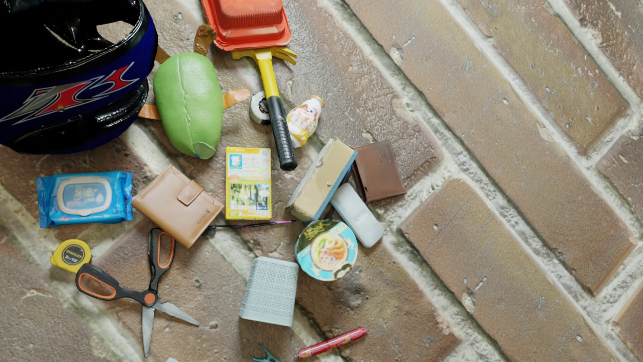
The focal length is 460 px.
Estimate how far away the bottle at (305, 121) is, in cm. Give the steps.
Opposite edges: (323, 100), (292, 142)
True size ~ 10.5 cm
Size in the image = sqrt((323 - 292)**2 + (142 - 100)**2) = 52 px
Depth = focal length * true size / size in the image = 460 * 10.5 / 52 = 92.9 cm
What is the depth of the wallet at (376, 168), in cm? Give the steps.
Opposite edges: (369, 144), (385, 199)
True size ~ 11.9 cm
Size in the image = sqrt((385 - 369)**2 + (199 - 144)**2) = 57 px
Depth = focal length * true size / size in the image = 460 * 11.9 / 57 = 96.0 cm
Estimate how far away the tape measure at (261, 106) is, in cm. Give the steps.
Opposite edges: (258, 92), (264, 125)
True size ~ 6.7 cm
Size in the image = sqrt((264 - 258)**2 + (125 - 92)**2) = 34 px
Depth = focal length * true size / size in the image = 460 * 6.7 / 34 = 90.6 cm
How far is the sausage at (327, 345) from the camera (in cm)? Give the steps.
Opposite edges: (296, 356), (367, 330)
True size ~ 14.7 cm
Size in the image = sqrt((367 - 296)**2 + (356 - 330)**2) = 76 px
Depth = focal length * true size / size in the image = 460 * 14.7 / 76 = 89.0 cm
